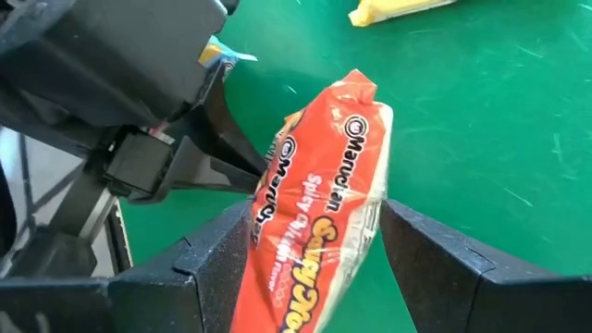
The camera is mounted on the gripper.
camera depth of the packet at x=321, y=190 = 5 in
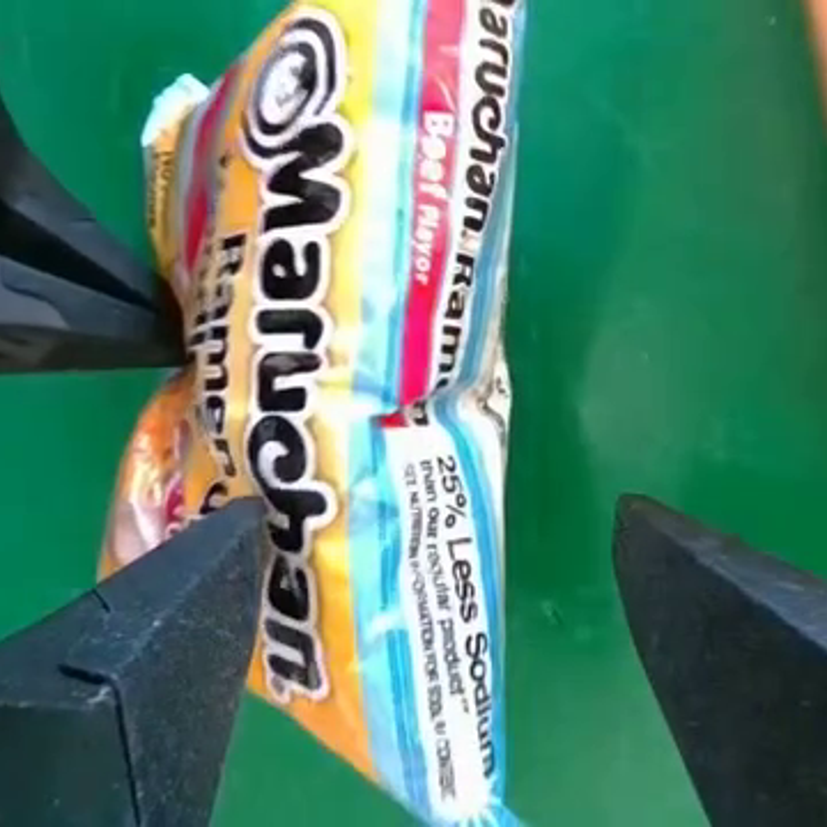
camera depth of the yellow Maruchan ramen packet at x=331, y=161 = 4 in
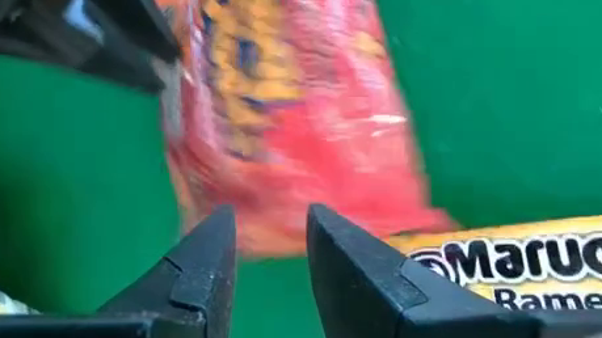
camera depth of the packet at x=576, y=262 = 6 in
